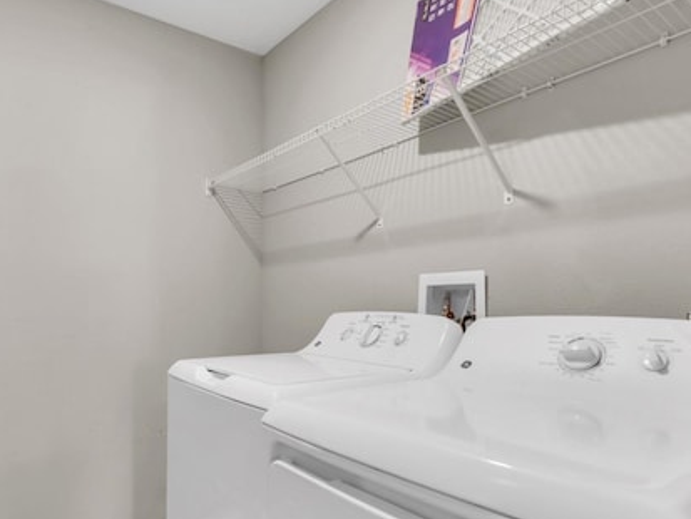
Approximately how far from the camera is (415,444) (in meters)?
0.64

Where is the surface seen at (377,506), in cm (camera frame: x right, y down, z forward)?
(4, 36, 68)

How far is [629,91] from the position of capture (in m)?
1.27

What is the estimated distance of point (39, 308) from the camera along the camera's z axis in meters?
1.85

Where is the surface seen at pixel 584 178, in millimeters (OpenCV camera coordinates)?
(614, -204, 1331)

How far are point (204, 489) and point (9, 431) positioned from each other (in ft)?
3.55

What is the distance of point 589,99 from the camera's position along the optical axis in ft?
4.41

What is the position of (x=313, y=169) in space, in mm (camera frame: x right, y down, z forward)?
(-155, -403, 2241)

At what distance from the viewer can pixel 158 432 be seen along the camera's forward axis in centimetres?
210

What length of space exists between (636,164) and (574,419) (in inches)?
29.7

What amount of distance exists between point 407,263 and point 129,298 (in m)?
1.25

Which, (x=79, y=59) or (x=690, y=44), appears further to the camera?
(x=79, y=59)

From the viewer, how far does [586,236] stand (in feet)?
4.33

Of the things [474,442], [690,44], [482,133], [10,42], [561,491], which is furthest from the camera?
[10,42]

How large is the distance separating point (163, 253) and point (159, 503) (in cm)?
116

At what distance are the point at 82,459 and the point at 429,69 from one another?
79.1 inches

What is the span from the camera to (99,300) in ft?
6.55

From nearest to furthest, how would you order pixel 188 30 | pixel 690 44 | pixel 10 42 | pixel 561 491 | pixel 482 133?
pixel 561 491
pixel 690 44
pixel 482 133
pixel 10 42
pixel 188 30

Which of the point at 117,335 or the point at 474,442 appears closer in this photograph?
the point at 474,442

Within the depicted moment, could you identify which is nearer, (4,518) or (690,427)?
(690,427)

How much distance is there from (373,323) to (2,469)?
156cm

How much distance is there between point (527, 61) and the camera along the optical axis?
1.34 meters

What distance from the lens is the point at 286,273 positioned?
235cm
